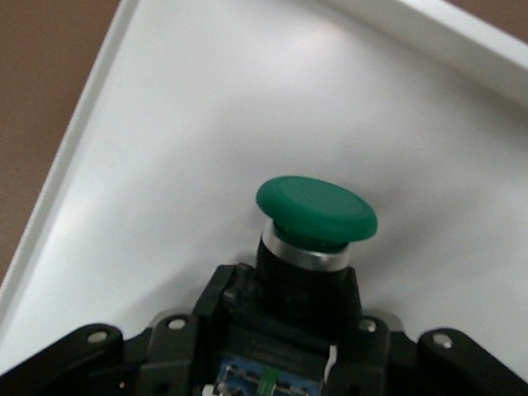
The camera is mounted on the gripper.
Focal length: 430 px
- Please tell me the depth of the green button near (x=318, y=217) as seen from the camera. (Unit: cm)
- Around 12.2 cm
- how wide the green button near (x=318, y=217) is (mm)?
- Around 36 mm
